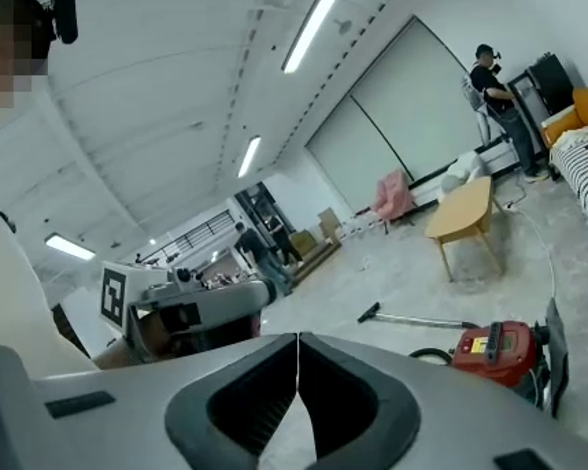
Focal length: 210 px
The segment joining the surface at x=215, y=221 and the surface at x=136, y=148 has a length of 387 centimetres.
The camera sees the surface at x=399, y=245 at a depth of 277 centimetres.
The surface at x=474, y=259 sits 140 centimetres from the camera.
